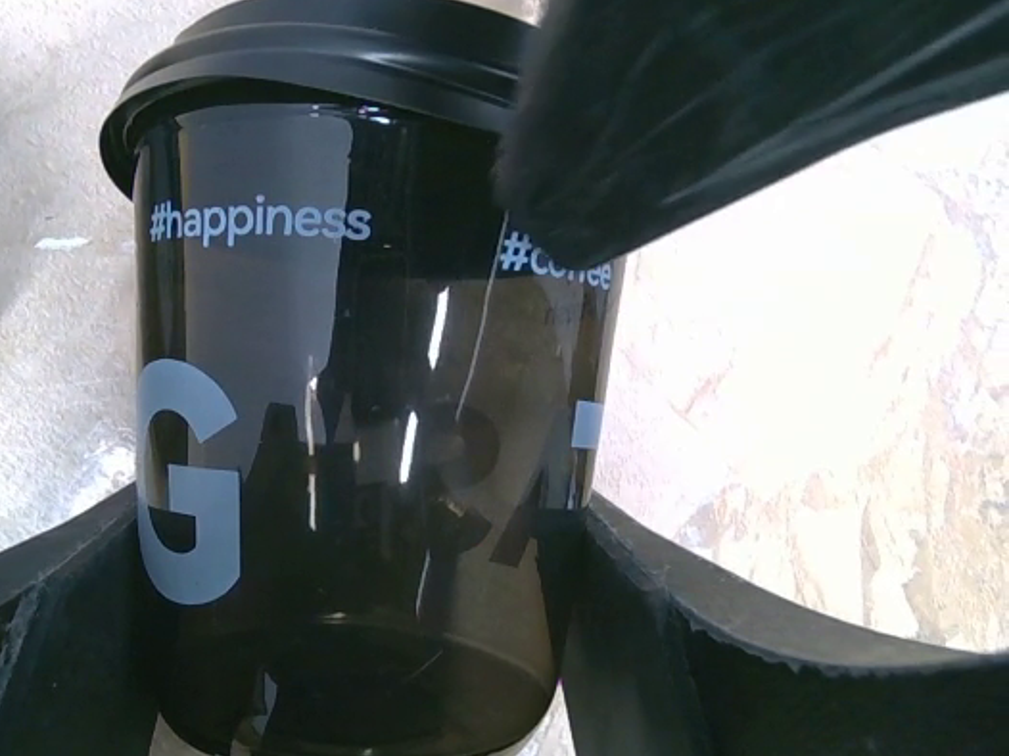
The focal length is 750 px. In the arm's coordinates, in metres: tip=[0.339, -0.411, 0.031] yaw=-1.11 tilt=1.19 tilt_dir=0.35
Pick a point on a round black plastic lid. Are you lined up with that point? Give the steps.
Round black plastic lid: pixel (436, 56)
Going straight down, the gripper lands at: (366, 492)
Offset right in the picture: about -0.013 m (as if seen from straight overhead; perspective puts the point's pixel right of the landing spot)
Offset up in the picture: about 0.038 m
Picture right, in the arm's axes = (cos(yaw), sin(yaw)) = (cos(-1.11), sin(-1.11)) = (0.445, -0.896)
Picture up, in the arm's axes = (-sin(yaw), cos(yaw)) = (0.896, 0.445)
Move = offset right * picture right + offset up * picture up = -0.013 * (0.445, -0.896) + 0.038 * (0.896, 0.445) = (0.028, 0.029) m
Target = tip + move = (0.339, -0.411) + (0.028, 0.029) = (0.367, -0.382) m
Distance to move = sqrt(0.028^2 + 0.029^2) = 0.040 m
Lined up (within 0.02 m)? 0.040 >= 0.02, so no
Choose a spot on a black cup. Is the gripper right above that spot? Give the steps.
Black cup: pixel (376, 373)
Going straight down, the gripper lands at: (366, 492)
Offset right in the picture: about -0.014 m
Offset up in the picture: about 0.004 m
Picture right, in the arm's axes = (cos(yaw), sin(yaw)) = (cos(-1.11), sin(-1.11)) = (0.445, -0.896)
Picture up, in the arm's axes = (-sin(yaw), cos(yaw)) = (0.896, 0.445)
Move = offset right * picture right + offset up * picture up = -0.014 * (0.445, -0.896) + 0.004 * (0.896, 0.445) = (-0.003, 0.014) m
Target = tip + move = (0.339, -0.411) + (-0.003, 0.014) = (0.336, -0.397) m
Distance to move = sqrt((-0.003)^2 + 0.014^2) = 0.014 m
Lined up (within 0.02 m)? 0.014 < 0.02, so yes
